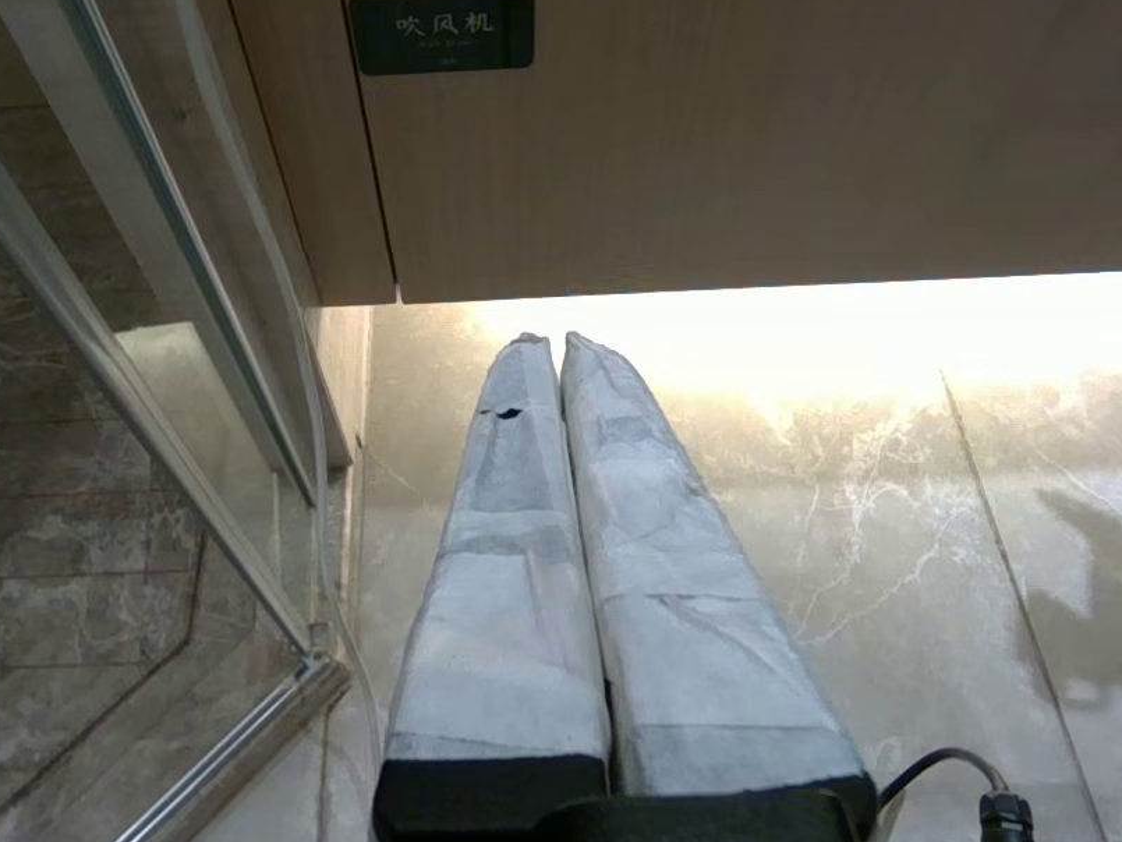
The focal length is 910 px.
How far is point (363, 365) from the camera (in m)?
0.89
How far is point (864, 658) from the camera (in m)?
0.75
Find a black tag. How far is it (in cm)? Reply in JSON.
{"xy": [423, 32], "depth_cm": 49.7}
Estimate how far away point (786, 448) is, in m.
0.85
